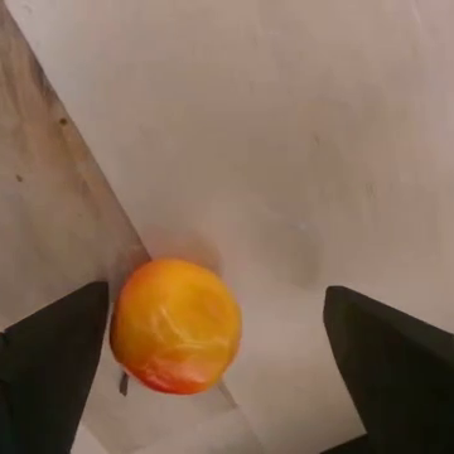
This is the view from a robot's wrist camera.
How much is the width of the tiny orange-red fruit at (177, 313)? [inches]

around 1.2 in

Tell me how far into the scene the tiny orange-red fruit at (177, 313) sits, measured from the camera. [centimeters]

around 9.1 cm

